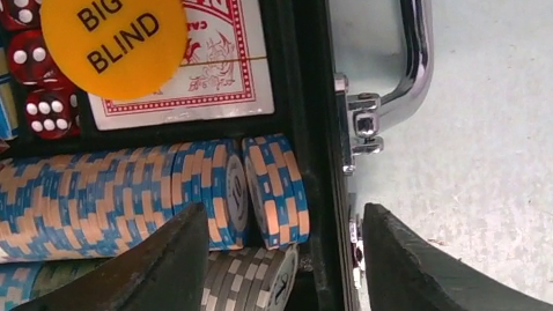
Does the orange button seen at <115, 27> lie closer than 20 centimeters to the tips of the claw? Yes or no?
yes
